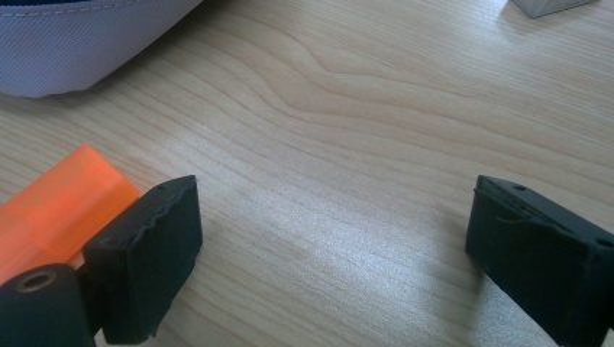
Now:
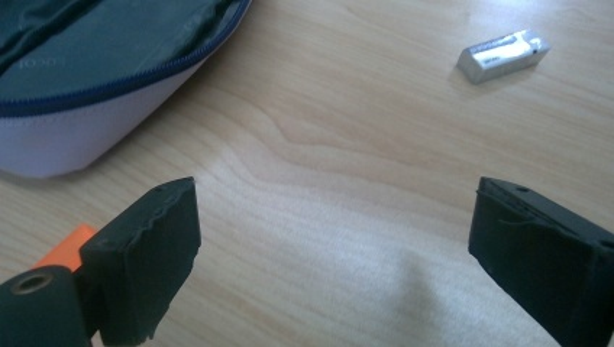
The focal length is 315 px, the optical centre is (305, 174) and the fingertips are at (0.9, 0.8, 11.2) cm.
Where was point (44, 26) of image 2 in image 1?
out of view
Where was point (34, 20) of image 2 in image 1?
out of view
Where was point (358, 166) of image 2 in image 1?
[408, 98]
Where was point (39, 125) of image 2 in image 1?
[33, 18]
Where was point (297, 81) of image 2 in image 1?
[332, 11]
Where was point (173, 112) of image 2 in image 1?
[187, 38]
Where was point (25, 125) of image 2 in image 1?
[15, 16]
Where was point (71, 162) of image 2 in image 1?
[70, 80]
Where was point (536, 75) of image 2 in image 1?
[601, 11]
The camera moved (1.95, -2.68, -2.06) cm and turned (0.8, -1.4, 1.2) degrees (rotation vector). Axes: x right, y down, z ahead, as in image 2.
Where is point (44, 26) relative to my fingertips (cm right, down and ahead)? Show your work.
Match in image 1: out of view, so can't triangulate
Depth ≈ 19.2 cm
Right of the camera ≈ -16.1 cm
Down from the camera ≈ -9.1 cm
Offset = (right, down, depth) - fingertips = (-16.1, -9.1, 19.2) - (0.9, 0.8, 11.2) = (-17.0, -9.9, 8.0) cm
Between the fingers? no
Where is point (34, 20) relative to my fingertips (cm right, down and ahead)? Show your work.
Match in image 1: out of view, so can't triangulate
Depth ≈ 19.2 cm
Right of the camera ≈ -16.7 cm
Down from the camera ≈ -9.4 cm
Offset = (right, down, depth) - fingertips = (-16.7, -9.4, 19.2) - (0.9, 0.8, 11.2) = (-17.6, -10.2, 8.0) cm
Between the fingers? no
